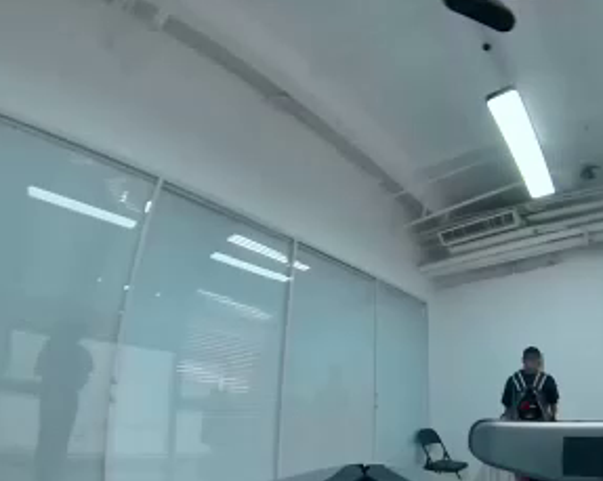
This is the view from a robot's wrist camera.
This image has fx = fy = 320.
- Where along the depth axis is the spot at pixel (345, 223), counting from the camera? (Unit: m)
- 3.009 meters.
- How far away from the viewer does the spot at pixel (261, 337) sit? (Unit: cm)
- 205.5 centimeters.
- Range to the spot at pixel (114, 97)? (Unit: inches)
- 72.7 inches.
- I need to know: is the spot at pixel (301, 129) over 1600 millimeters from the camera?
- Yes.
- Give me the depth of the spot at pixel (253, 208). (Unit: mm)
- 2326 millimeters.
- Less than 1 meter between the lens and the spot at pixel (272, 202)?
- No.
